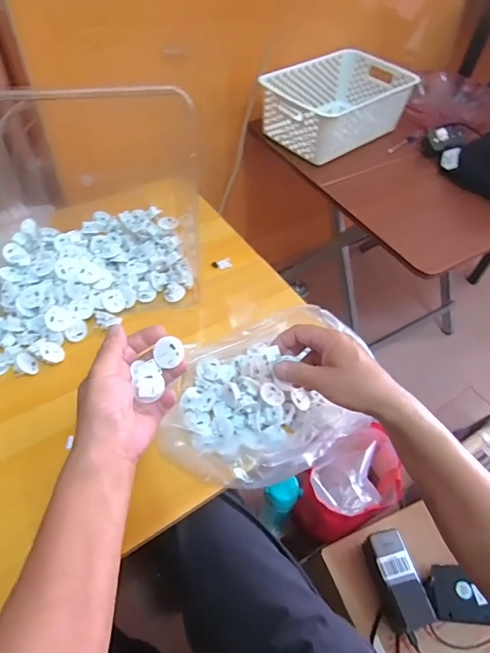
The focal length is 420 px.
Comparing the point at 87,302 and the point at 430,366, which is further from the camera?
the point at 430,366

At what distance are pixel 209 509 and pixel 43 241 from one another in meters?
0.462

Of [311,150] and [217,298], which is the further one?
[311,150]

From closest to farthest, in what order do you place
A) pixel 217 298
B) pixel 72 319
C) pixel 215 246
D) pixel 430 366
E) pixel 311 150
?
pixel 72 319 < pixel 217 298 < pixel 215 246 < pixel 311 150 < pixel 430 366

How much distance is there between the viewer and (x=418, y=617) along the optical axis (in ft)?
1.990

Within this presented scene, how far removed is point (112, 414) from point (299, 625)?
1.020ft

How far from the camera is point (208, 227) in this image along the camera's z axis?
2.470ft

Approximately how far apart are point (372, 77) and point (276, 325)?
0.729 metres

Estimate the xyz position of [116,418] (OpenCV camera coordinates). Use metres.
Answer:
(-0.110, 0.079, 0.359)

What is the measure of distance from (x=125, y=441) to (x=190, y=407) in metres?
0.162

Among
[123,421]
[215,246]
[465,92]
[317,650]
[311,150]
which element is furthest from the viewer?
[465,92]

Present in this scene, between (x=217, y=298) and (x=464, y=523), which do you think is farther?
(x=217, y=298)

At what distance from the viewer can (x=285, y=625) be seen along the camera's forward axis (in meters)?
0.448

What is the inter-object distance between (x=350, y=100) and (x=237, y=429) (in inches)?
34.17

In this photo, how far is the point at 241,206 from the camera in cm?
111.0

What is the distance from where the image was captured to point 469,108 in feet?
3.195

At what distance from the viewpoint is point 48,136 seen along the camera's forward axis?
0.757 metres

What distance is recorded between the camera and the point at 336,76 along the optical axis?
38.25 inches

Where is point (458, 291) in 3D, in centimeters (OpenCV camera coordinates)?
(74.1, -12.2, 145.9)

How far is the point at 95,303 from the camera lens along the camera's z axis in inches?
24.10

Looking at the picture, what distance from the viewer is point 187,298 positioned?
25.52 inches

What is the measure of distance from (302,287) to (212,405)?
1.977ft

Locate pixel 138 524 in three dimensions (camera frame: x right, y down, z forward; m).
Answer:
(-0.112, 0.208, 0.439)
